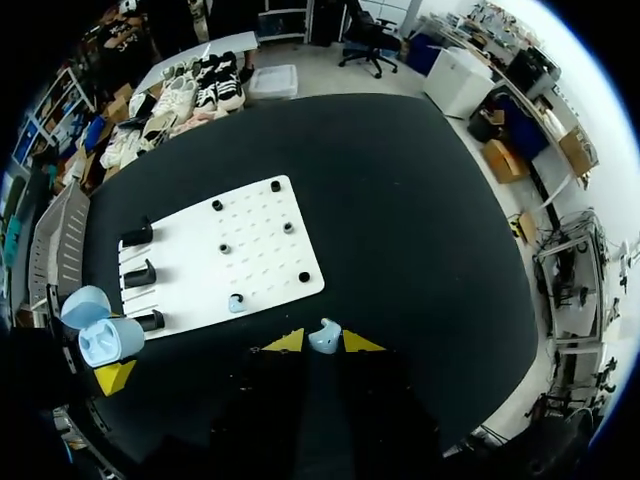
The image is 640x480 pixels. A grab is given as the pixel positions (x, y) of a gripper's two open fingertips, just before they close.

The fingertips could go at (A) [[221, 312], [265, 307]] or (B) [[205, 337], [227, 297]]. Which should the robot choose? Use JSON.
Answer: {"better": "A", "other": "finger_hits_object"}

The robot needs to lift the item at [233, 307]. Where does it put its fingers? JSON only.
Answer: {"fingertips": [[229, 316], [253, 294]]}

